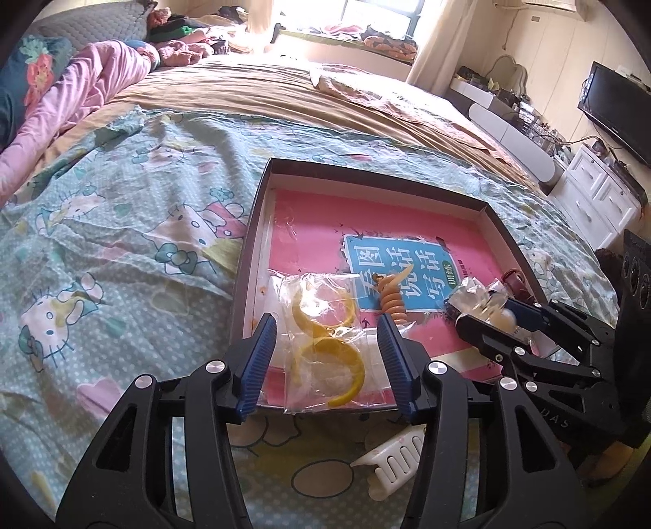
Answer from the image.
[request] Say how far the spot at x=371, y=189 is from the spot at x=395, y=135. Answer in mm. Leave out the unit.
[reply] 301
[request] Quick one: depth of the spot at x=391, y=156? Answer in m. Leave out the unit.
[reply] 0.400
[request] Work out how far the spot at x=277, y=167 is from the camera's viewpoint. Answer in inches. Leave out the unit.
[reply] 9.7
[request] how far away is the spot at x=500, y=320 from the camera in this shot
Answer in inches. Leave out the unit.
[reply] 6.0
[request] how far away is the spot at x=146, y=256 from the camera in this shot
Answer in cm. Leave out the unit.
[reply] 17.0
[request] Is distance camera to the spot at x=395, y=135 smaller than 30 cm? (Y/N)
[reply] N.
